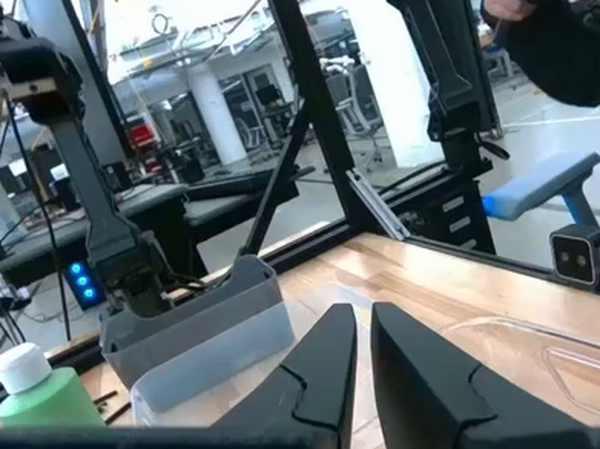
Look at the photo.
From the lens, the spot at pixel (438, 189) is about 88.8 centimetres away.
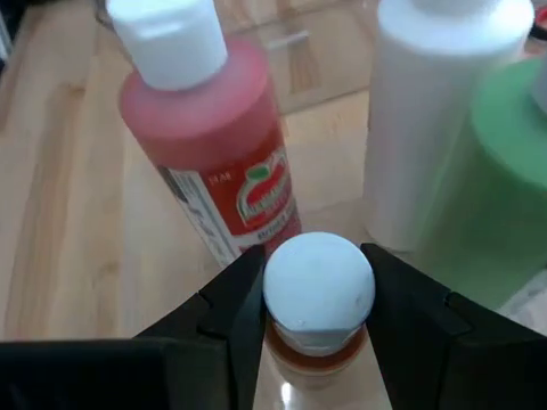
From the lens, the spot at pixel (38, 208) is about 28.7 centimetres away.
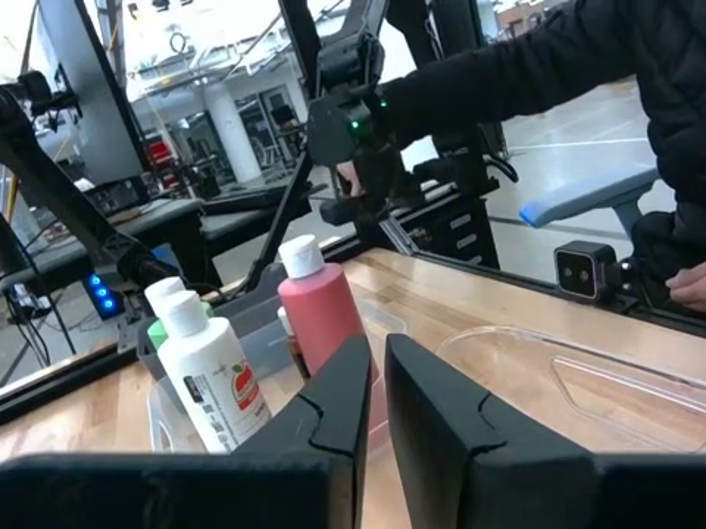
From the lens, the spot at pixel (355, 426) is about 6.4 centimetres away.
